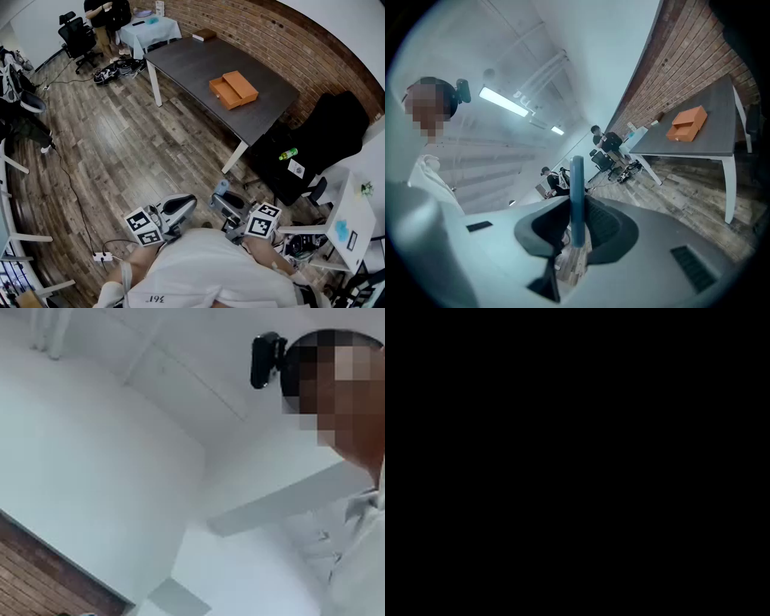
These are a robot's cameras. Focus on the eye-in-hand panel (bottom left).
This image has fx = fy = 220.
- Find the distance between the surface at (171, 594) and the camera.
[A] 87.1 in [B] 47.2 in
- [B] 47.2 in
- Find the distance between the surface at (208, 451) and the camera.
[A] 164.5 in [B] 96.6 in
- [B] 96.6 in
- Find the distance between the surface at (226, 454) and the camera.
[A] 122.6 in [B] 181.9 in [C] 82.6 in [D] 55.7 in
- [C] 82.6 in
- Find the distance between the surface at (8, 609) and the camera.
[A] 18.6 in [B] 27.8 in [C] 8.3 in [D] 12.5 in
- [B] 27.8 in
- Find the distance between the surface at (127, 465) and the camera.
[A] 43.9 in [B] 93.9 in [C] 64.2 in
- [C] 64.2 in
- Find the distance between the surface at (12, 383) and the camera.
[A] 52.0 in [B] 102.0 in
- [A] 52.0 in
